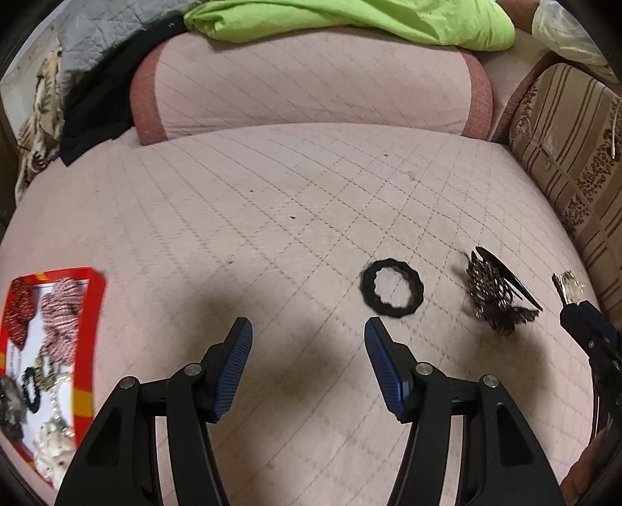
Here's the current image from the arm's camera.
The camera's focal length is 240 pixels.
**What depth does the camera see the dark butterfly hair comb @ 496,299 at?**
About 6.2 in.

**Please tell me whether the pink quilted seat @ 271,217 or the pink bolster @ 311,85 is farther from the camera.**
The pink bolster.

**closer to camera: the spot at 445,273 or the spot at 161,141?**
The spot at 445,273.

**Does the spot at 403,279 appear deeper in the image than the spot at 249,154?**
No.

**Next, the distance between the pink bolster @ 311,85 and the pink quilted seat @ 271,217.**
About 10.6 in.

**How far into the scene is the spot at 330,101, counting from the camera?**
About 13.8 in.

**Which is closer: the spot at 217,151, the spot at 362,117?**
The spot at 217,151.

